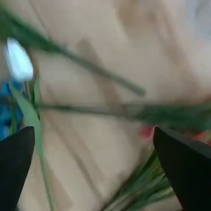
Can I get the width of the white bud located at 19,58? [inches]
About 1 in.
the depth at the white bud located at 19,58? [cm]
About 22 cm.
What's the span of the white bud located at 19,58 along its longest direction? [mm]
About 51 mm.
